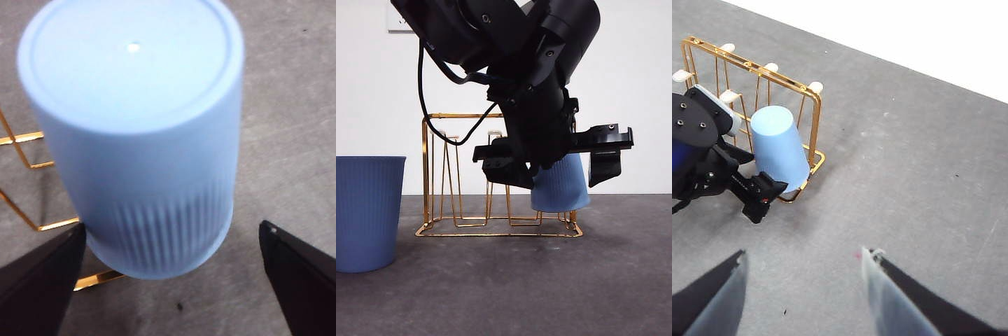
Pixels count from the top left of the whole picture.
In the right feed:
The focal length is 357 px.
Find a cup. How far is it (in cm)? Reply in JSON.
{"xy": [779, 147], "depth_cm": 46.1}
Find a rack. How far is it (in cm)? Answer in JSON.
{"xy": [815, 111], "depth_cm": 48.7}
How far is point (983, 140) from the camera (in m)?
0.705
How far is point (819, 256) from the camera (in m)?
0.509
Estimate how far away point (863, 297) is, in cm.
48.0
